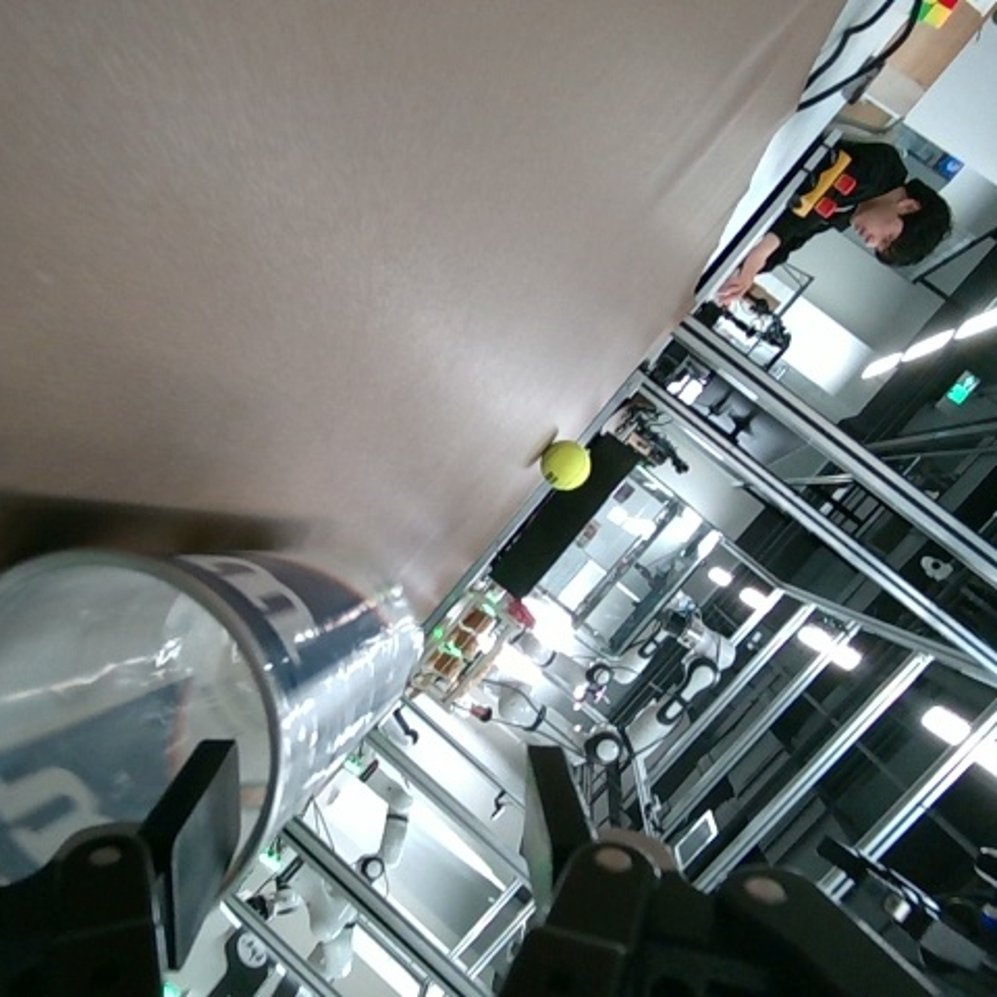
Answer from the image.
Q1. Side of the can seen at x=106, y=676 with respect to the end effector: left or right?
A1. Left.

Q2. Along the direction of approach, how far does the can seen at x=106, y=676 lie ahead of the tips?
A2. 4.5 centimetres.

